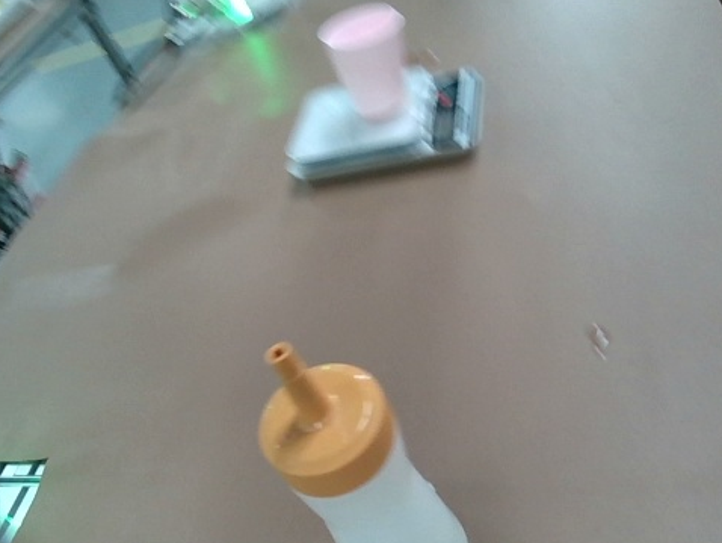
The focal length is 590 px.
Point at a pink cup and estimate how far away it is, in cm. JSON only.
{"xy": [363, 38], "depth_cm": 54.0}
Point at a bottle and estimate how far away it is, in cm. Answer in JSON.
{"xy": [330, 434], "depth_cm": 22.1}
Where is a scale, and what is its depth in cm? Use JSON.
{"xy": [333, 144], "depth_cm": 60.8}
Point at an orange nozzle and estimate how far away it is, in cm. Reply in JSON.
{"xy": [313, 404], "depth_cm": 22.1}
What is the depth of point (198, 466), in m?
0.442
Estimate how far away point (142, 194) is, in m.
0.751
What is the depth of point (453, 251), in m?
0.504
